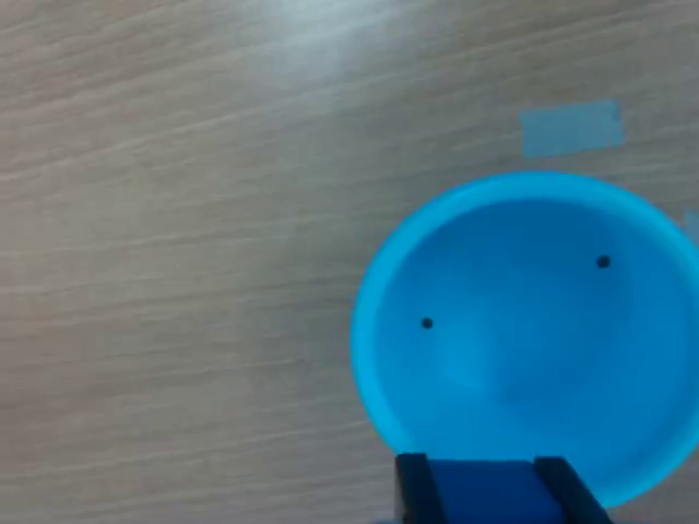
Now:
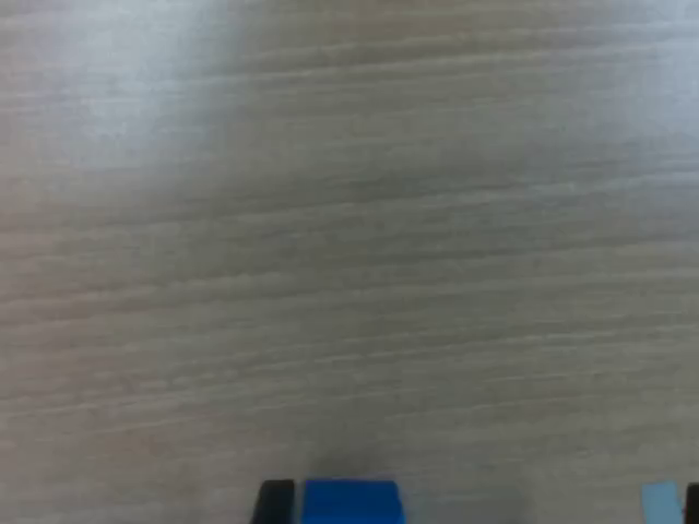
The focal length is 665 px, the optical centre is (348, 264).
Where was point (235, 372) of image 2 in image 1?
out of view
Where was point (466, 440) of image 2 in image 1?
out of view
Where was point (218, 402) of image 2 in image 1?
out of view
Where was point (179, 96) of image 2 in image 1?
out of view
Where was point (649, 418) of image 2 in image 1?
out of view
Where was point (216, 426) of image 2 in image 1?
out of view
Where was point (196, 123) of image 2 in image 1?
out of view
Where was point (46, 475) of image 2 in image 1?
out of view
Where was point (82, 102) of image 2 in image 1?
out of view
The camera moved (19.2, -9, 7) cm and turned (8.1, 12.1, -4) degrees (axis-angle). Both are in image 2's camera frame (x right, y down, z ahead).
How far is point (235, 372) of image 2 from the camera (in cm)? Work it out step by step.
Same point in image 1: out of view, so can't triangulate
Estimated depth ~ 18.5 cm
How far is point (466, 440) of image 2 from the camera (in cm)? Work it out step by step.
Same point in image 1: out of view, so can't triangulate
Estimated depth ~ 18.9 cm
